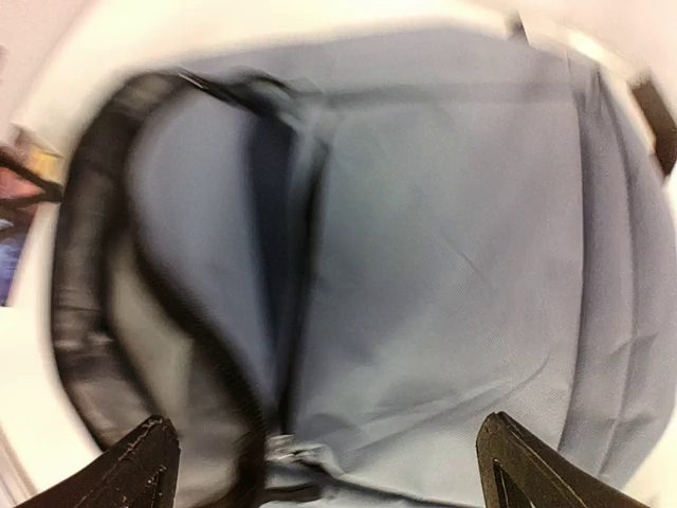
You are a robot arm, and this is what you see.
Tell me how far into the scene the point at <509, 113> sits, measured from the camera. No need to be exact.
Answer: It's 7 in away.
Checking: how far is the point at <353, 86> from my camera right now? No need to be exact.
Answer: I'd say 8 in.
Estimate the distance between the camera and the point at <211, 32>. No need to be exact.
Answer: Close to 12 in.
